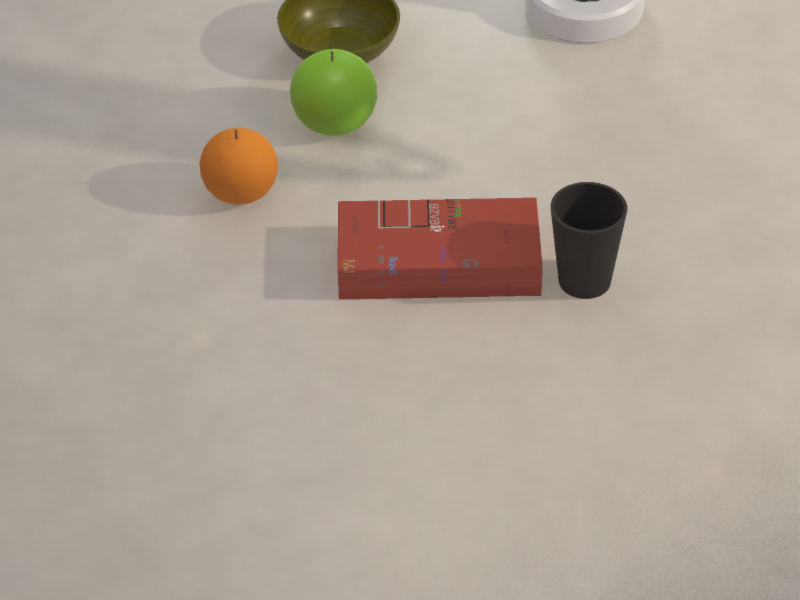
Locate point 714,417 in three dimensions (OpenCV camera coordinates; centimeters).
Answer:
(26.3, 9.8, 196.8)

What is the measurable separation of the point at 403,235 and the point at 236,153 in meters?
0.17

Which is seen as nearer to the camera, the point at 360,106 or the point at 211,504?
the point at 211,504

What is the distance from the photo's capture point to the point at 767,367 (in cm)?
201.0

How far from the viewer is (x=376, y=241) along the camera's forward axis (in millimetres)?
2077

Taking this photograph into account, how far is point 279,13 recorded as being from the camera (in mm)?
2311

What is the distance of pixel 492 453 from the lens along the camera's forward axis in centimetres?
194.2

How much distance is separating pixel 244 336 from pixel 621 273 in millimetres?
341

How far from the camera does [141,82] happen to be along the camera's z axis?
7.552ft

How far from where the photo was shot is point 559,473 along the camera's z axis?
6.317ft

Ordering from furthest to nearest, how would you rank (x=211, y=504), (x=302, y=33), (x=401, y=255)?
(x=302, y=33)
(x=401, y=255)
(x=211, y=504)

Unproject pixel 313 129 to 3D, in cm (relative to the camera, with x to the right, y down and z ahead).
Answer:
(-8.1, -16.1, 221.8)

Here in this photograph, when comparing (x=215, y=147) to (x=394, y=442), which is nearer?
(x=394, y=442)

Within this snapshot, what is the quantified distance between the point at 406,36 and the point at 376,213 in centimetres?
30.9

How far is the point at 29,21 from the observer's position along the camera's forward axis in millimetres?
2375

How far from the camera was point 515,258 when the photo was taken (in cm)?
205.9

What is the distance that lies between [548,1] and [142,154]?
0.43 m
